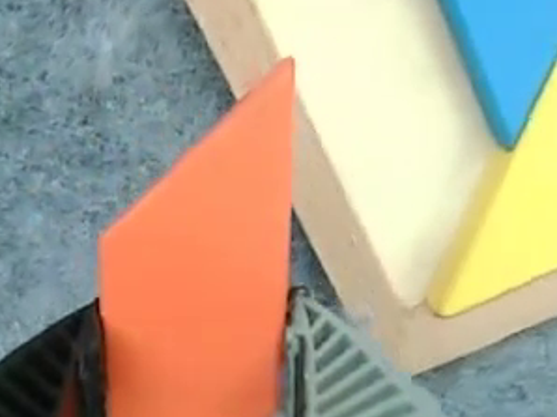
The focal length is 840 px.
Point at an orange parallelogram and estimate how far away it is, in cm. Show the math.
Position in the image: (195, 262)
Edges: (100, 289), (287, 295)
Size in pixels = √((287 − 100)² + (295 − 289)²) = 187 px
Actual size ≈ 2.8 cm
Depth = focal length × actual size / size in pixels = 840 × 2.8 / 187 = 12.6 cm
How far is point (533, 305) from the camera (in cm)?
15.9
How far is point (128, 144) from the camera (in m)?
0.16
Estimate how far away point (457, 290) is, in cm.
15.8
